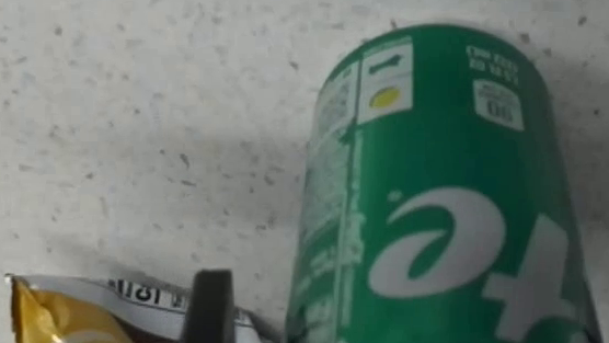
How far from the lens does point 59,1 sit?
19.2 cm

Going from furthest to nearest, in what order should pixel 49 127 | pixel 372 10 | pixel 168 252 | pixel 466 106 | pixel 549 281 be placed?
pixel 168 252 > pixel 49 127 > pixel 372 10 > pixel 466 106 > pixel 549 281

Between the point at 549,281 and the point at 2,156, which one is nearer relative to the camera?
the point at 549,281

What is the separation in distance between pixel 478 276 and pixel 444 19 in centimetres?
7.4

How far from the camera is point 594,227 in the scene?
0.226 metres

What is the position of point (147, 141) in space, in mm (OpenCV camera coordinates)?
(-43, -8, 219)

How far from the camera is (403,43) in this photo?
0.181 metres

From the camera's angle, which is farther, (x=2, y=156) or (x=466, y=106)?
(x=2, y=156)

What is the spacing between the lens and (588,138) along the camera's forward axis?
205mm

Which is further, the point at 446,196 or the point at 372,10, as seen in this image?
the point at 372,10

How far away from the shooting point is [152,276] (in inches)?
10.17

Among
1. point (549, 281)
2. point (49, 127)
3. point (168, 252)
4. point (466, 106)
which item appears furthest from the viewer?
point (168, 252)

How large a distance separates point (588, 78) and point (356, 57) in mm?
56

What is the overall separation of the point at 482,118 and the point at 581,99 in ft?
0.160

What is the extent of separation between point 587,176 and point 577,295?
0.260 ft

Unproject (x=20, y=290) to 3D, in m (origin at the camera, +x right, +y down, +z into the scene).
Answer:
(-0.079, 0.033, 0.217)

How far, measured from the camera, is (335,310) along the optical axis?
5.44 inches

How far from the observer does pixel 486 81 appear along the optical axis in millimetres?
170

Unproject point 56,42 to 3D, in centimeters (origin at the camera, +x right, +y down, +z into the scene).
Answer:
(-6.2, -3.2, 20.0)

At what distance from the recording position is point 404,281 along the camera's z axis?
0.442 feet

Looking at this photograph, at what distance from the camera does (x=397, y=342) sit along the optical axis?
12.6cm

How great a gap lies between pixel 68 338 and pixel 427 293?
125 mm

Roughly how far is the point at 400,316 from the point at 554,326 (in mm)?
26
